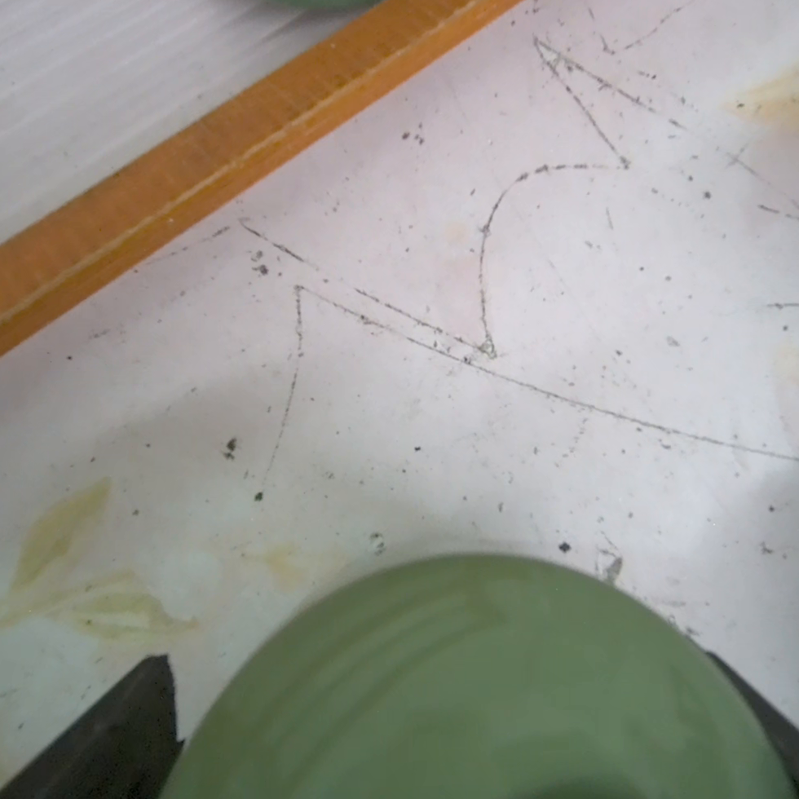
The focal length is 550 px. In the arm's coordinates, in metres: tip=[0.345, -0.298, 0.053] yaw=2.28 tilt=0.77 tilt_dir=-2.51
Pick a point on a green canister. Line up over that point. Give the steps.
Green canister: at (461, 713)
Going straight down, the gripper lands at: (428, 687)
Error right in the picture: about 0.000 m
Error up in the picture: about 0.006 m, ignoring height (the point only appears below the landing spot because of the viewpoint)
Picture right, in the arm's axes = (cos(yaw), sin(yaw)) = (cos(2.28), sin(2.28)) = (-0.651, 0.759)
Picture up, in the arm's axes = (-sin(yaw), cos(yaw)) = (-0.759, -0.651)
Move = error right * picture right + error up * picture up = 0.000 * (-0.651, 0.759) + 0.006 * (-0.759, -0.651) = (-0.005, -0.004) m
Goal = tip + move = (0.345, -0.298) + (-0.005, -0.004) = (0.340, -0.302) m
Distance to move = sqrt((-0.005)^2 + (-0.004)^2) = 0.006 m
Lined up to begin with (within 0.02 m)? 0.006 < 0.02, so yes
